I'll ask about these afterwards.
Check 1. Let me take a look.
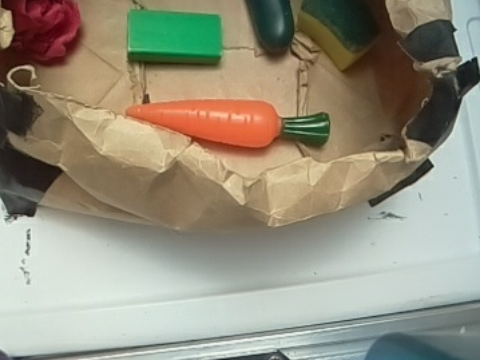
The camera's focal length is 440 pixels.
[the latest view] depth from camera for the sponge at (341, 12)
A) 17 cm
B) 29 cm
B
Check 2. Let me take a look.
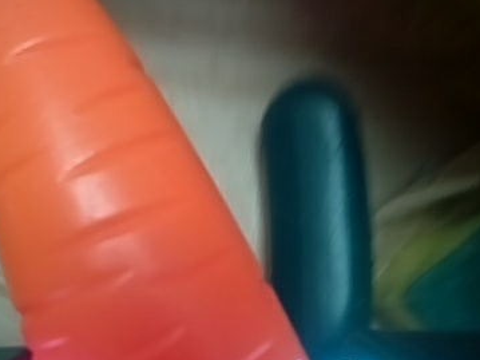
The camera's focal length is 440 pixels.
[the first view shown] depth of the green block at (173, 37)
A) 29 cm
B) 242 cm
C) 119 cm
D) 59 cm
A
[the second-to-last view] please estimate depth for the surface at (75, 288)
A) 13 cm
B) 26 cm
B
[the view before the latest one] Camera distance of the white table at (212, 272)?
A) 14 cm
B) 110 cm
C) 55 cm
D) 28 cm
D
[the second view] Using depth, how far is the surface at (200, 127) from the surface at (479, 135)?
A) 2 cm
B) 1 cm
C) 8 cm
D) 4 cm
C
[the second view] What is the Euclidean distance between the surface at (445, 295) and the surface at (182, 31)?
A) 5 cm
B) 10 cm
B
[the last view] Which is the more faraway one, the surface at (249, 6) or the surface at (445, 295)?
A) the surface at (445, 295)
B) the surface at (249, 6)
B
